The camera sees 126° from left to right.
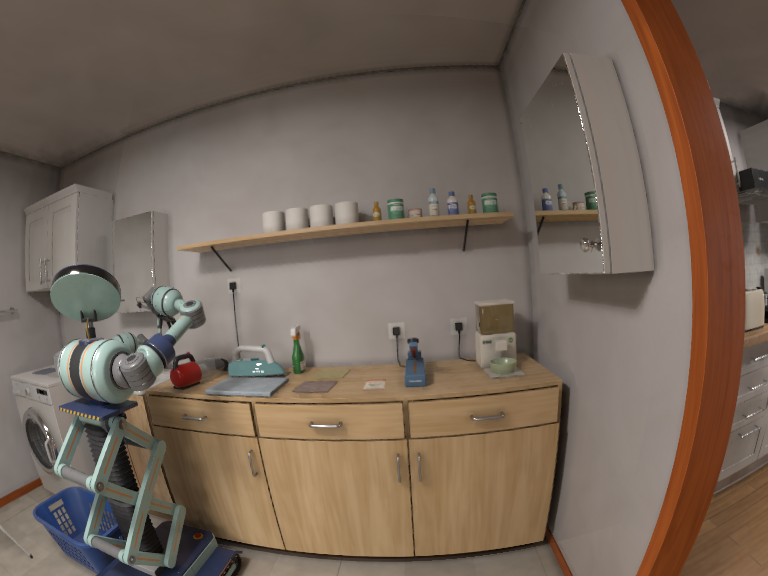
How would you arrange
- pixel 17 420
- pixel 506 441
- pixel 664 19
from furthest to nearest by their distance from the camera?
pixel 17 420 → pixel 506 441 → pixel 664 19

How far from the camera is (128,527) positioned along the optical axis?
831mm

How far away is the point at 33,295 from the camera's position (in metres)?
1.633

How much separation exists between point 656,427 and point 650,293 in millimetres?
333

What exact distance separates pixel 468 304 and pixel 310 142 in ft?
3.762

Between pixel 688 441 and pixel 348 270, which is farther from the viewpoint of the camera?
pixel 348 270

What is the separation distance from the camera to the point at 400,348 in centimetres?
167.2

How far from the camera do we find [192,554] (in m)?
1.001

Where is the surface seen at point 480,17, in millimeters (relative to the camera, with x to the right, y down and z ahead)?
(425, -1193, 1174)

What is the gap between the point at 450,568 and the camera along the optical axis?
3.807 ft

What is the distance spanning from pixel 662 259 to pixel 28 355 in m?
3.357

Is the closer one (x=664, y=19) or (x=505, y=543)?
(x=664, y=19)

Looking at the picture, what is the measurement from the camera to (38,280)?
1.528 meters

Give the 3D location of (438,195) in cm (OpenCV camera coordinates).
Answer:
(26.3, -44.7, 163.3)

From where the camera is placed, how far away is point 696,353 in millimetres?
493

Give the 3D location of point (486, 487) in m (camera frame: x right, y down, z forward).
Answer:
(0.394, 0.767, 1.151)

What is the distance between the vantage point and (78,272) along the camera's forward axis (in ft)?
2.579

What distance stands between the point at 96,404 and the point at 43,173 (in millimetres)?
2246

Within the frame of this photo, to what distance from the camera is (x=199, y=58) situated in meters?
1.250

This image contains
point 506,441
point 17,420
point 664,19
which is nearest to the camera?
point 664,19

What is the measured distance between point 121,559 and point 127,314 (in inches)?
61.25

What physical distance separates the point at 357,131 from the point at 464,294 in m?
0.979

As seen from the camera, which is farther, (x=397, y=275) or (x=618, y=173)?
(x=397, y=275)
